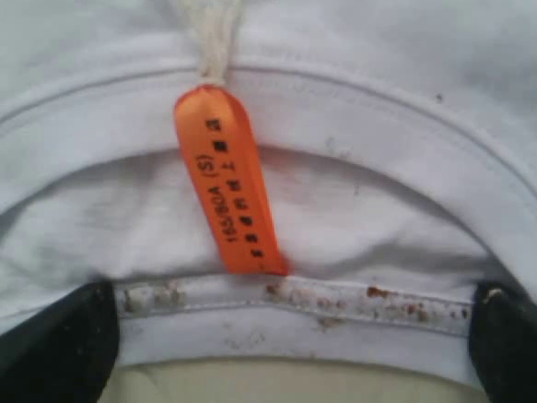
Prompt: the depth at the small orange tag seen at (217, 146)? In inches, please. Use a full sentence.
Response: From where the picture was taken, the small orange tag seen at (217, 146) is about 3.4 inches away.

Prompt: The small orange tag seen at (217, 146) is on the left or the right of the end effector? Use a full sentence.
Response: To grasp the small orange tag seen at (217, 146), the jaws have to slide left.

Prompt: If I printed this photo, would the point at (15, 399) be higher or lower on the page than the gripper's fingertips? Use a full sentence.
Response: In the photo, the point at (15, 399) appears lower than the gripper's fingertips.

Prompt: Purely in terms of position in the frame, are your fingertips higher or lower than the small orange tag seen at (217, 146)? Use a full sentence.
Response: In the frame, the fingertips appear lower than the small orange tag seen at (217, 146).

